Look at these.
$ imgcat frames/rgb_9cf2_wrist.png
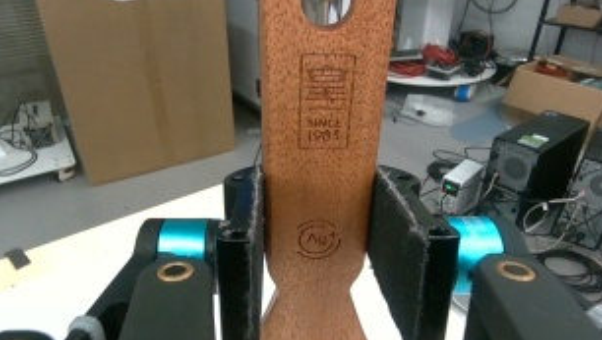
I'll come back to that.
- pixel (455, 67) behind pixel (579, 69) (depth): 0.43 m.
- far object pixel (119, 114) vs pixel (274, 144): Pixel (119, 114).
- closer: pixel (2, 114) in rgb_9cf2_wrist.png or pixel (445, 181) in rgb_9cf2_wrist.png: Pixel (445, 181) in rgb_9cf2_wrist.png.
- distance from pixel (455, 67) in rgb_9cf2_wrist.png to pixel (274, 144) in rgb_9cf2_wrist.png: 3.08 m.
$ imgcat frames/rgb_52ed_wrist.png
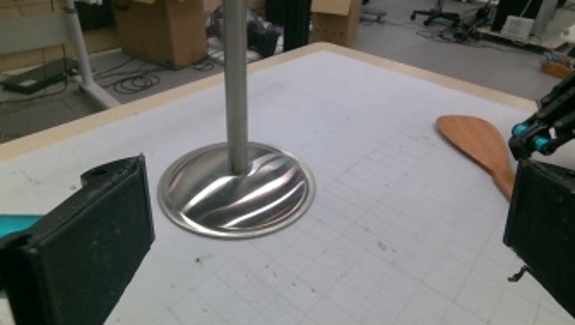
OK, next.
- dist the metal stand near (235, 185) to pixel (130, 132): 0.17 m.
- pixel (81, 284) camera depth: 0.06 m.
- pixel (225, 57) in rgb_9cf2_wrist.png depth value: 2.03 m.
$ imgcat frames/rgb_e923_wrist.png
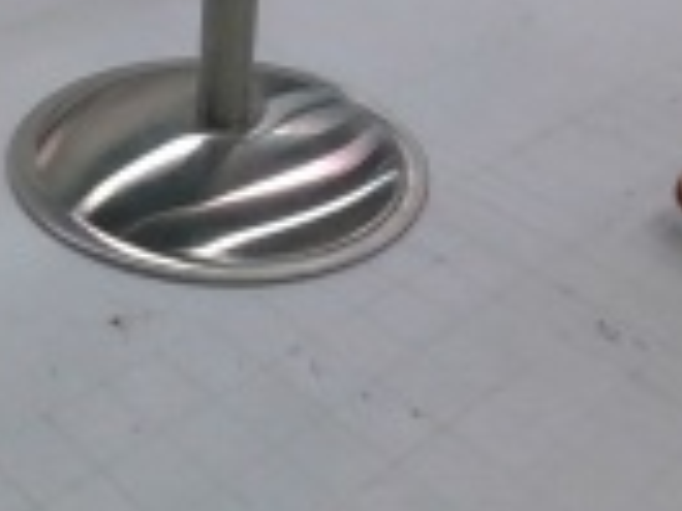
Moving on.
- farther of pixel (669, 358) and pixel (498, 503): Pixel (669, 358).
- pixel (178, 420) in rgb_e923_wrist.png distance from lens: 0.29 m.
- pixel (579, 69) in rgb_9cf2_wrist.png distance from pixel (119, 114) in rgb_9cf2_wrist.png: 2.46 m.
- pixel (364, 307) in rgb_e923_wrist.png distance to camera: 0.34 m.
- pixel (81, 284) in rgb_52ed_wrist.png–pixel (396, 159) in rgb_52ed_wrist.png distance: 0.38 m.
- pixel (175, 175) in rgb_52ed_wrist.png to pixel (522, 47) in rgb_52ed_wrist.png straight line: 3.52 m.
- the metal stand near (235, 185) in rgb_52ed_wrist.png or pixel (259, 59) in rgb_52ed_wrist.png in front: The metal stand near (235, 185) in rgb_52ed_wrist.png.
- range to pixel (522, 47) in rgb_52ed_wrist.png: 3.03 m.
